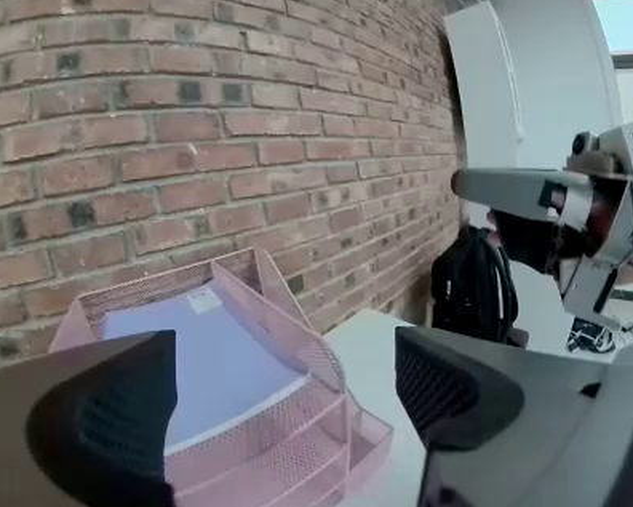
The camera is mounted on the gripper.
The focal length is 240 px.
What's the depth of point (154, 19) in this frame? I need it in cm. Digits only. 23.6
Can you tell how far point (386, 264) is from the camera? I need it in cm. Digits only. 78.7
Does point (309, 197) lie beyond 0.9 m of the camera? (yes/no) No
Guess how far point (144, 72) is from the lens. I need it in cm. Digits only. 26.1
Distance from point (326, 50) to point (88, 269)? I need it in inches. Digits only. 27.1
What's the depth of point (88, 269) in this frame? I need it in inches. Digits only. 11.1
